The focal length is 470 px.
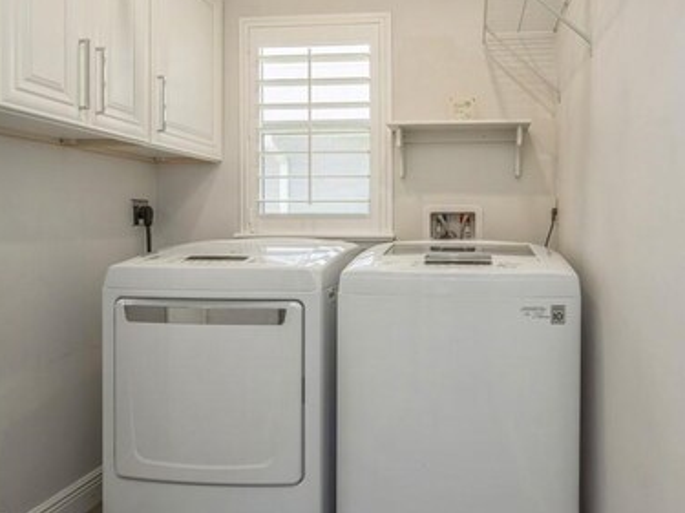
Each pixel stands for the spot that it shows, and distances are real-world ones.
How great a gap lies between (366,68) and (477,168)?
74 cm

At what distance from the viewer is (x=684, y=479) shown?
0.74 meters

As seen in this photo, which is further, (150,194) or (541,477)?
(150,194)

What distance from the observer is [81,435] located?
82.8 inches

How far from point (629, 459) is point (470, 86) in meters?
1.72

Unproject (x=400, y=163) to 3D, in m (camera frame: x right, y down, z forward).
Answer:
(0.30, -0.45, 2.21)

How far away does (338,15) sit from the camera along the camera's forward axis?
2.27 m

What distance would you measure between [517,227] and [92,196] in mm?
1835

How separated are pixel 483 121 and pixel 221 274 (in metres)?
1.26

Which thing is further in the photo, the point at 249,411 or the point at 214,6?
the point at 214,6

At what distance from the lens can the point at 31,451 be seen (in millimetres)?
1899

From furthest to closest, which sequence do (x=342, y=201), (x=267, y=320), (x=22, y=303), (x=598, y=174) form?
(x=342, y=201) > (x=22, y=303) > (x=267, y=320) > (x=598, y=174)

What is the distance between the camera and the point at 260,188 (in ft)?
8.06

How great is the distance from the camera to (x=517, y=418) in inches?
50.5

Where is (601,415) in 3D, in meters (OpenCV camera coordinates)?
(0.76, 0.46, 1.26)

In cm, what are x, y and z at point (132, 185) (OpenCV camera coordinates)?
(-92, -34, 235)

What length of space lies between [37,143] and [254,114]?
0.91m

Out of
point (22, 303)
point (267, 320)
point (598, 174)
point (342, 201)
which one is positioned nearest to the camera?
point (598, 174)

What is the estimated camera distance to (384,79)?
7.32 feet

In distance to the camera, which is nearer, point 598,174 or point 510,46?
point 598,174

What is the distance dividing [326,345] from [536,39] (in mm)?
1715

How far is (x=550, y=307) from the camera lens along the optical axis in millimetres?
1257

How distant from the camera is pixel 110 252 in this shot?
2.21 metres
